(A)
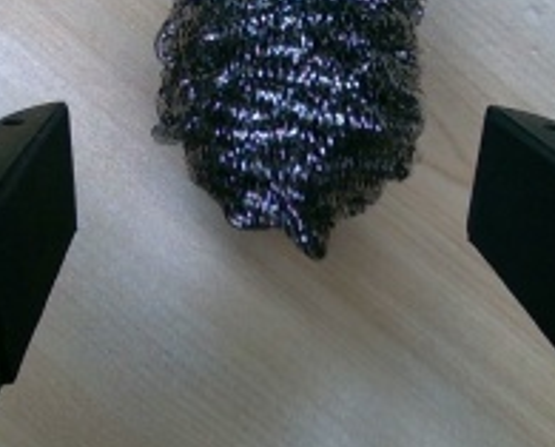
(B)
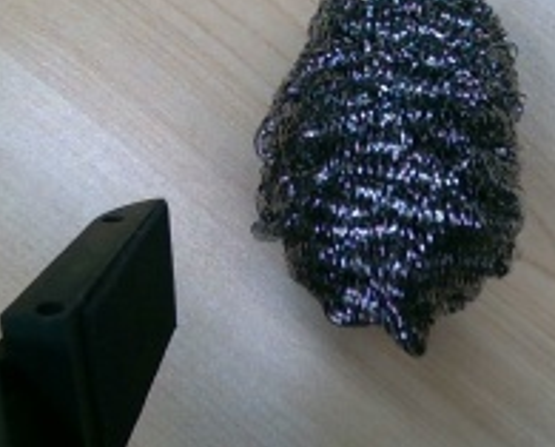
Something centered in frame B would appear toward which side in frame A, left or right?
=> left
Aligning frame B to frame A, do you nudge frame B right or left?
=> left
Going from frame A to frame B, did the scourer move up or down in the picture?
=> down
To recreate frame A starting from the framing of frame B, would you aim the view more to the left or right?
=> right
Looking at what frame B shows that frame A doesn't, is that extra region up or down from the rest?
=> up
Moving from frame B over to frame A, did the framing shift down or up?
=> down
